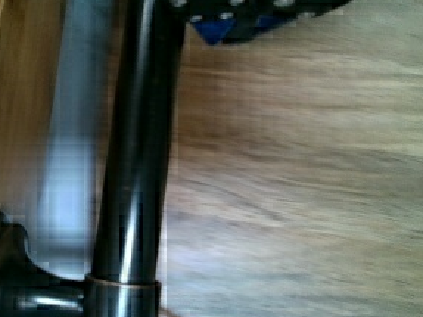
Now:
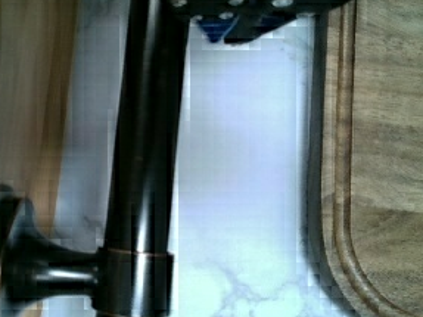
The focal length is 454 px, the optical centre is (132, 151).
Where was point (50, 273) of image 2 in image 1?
moved
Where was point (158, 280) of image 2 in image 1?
moved
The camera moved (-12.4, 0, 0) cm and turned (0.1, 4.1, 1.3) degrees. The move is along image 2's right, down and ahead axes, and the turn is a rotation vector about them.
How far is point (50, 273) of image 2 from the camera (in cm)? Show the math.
Match in image 1: it moved, so can't triangulate
Depth ≈ 11.7 cm
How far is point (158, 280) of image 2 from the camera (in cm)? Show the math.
Match in image 1: it moved, so can't triangulate
Depth ≈ 12.1 cm
